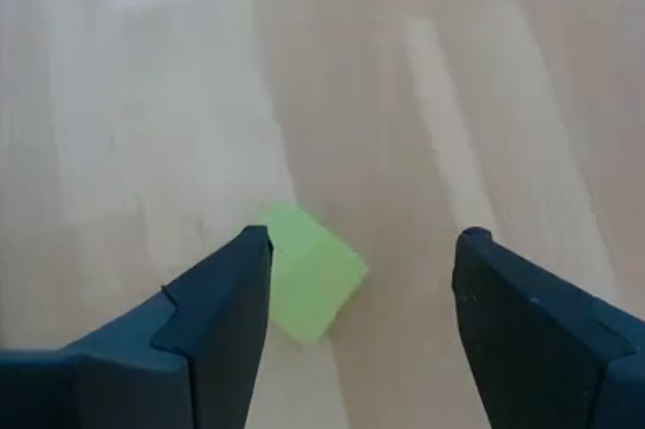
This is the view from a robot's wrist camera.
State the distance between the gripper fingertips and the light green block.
approx 53 mm

